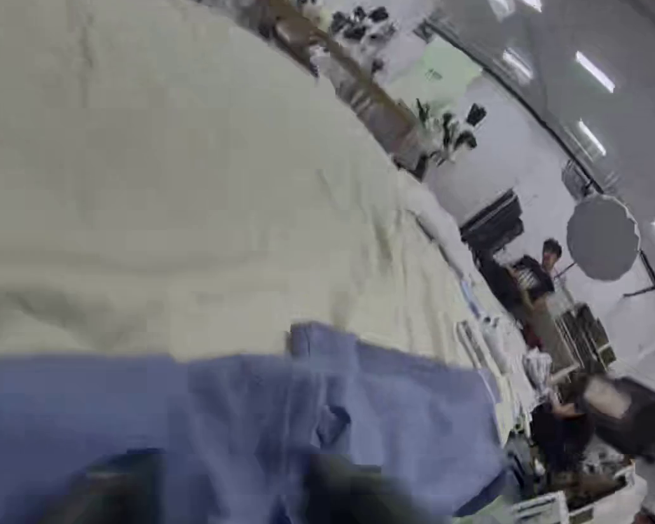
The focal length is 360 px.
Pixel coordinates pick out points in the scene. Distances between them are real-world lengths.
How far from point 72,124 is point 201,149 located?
0.117m

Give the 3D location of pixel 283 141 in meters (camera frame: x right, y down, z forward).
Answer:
(-0.051, -0.156, 0.451)

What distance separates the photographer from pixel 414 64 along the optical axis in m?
5.196

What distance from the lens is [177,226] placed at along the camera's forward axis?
206 mm

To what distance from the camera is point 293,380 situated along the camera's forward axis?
0.193 meters

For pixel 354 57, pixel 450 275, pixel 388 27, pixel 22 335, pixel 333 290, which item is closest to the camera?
pixel 22 335

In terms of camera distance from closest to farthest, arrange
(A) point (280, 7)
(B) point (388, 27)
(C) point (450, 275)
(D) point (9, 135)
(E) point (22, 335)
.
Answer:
(E) point (22, 335)
(D) point (9, 135)
(C) point (450, 275)
(A) point (280, 7)
(B) point (388, 27)

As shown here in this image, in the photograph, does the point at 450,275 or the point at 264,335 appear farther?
the point at 450,275

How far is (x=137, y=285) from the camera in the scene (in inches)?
6.19

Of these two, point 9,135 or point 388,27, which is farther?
point 388,27

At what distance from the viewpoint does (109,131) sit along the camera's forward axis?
20.1cm

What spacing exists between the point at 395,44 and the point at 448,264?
7.108m

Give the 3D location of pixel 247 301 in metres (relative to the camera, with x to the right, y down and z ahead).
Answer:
(-0.050, 0.024, 0.221)

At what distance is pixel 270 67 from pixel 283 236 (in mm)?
592

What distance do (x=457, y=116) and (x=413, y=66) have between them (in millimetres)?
1650

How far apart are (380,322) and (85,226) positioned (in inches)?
11.42

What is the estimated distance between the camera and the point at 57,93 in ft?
0.586

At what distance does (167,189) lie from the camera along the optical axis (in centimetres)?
21.7

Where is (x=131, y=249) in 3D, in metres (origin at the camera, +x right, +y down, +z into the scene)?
(-0.099, -0.008, 0.167)

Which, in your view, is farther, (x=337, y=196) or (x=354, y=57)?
(x=354, y=57)

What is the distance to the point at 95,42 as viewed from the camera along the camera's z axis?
0.824 ft

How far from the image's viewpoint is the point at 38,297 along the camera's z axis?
110 mm

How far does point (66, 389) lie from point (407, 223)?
68.9cm
